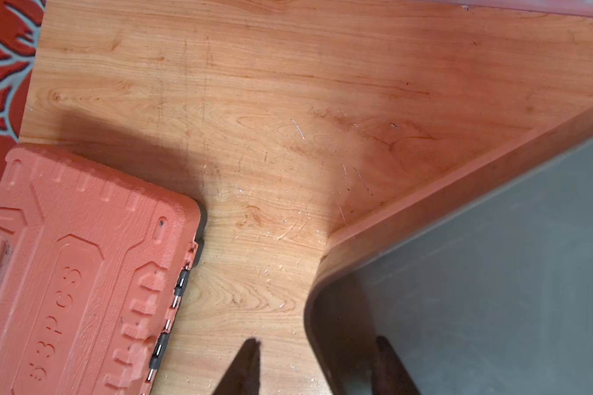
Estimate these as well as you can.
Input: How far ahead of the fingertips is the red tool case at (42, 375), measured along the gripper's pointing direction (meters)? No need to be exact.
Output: 0.10 meters.
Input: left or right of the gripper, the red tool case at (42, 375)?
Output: Left.
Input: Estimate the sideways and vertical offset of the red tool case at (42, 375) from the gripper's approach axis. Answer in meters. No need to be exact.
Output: Left by 0.24 meters and down by 0.17 meters.
